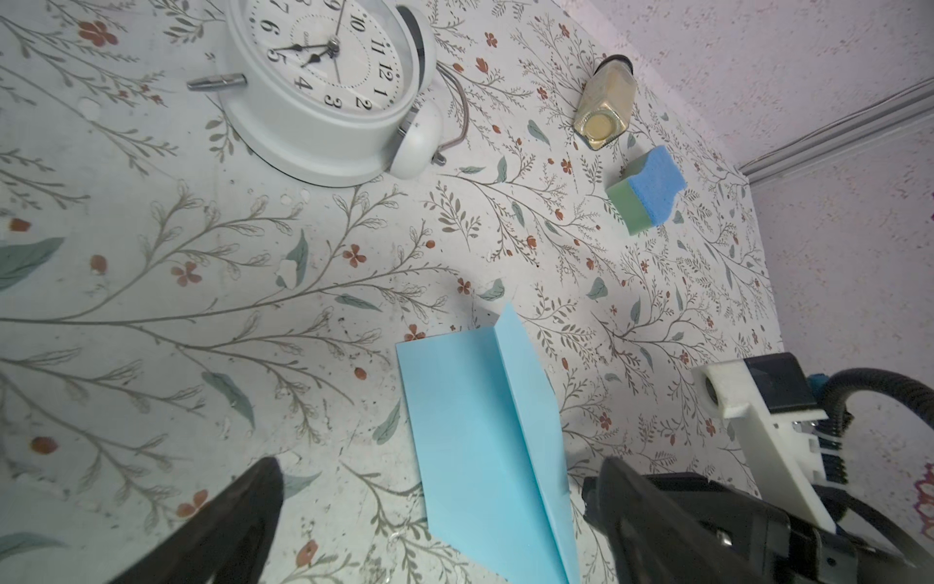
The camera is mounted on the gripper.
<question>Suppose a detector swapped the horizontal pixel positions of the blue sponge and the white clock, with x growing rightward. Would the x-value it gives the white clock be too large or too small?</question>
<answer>Too large</answer>
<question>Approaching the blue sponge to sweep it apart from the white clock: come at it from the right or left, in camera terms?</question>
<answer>Left</answer>
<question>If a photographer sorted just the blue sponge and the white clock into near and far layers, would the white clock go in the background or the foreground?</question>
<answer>The foreground</answer>
